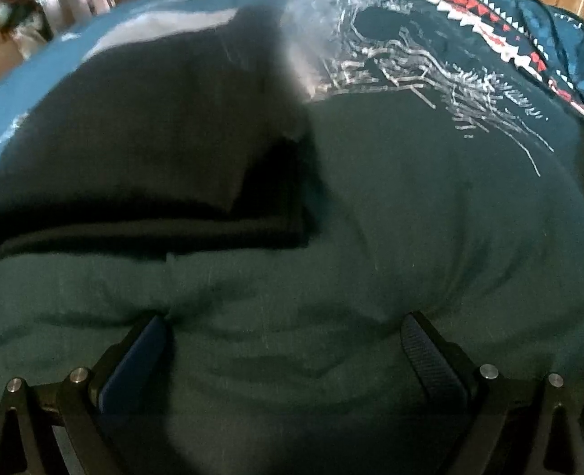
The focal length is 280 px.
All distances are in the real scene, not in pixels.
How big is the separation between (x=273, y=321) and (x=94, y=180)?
100 mm

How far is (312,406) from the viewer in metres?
0.081

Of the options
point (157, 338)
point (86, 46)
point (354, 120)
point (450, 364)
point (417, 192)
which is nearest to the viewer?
point (450, 364)

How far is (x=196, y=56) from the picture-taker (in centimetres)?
15.1

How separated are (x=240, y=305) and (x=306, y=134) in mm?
92

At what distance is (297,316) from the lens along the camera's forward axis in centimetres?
9.4

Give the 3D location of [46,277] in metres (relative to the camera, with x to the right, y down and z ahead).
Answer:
(-0.120, 0.019, 0.097)

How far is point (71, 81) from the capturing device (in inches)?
6.24

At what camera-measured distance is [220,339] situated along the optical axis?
9.2 cm

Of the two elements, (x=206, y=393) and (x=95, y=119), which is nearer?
(x=206, y=393)

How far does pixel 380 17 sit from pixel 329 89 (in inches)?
6.81

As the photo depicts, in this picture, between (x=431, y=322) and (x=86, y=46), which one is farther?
(x=86, y=46)

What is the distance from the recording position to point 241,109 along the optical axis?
0.400 feet

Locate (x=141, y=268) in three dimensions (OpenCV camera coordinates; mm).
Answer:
(-62, 13, 103)

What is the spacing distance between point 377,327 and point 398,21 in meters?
0.300

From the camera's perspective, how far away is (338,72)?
0.553ft

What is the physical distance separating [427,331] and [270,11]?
312 millimetres

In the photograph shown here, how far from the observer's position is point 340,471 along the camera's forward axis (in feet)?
0.219

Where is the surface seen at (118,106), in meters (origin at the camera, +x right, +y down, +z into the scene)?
(-0.100, -0.077, 0.127)

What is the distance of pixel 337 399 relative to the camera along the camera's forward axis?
3.22 inches

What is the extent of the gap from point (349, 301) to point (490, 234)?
0.228 feet

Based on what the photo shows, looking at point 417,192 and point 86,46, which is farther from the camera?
point 86,46

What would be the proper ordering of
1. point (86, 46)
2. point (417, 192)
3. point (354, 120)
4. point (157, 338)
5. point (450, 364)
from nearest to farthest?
point (450, 364) < point (157, 338) < point (417, 192) < point (354, 120) < point (86, 46)
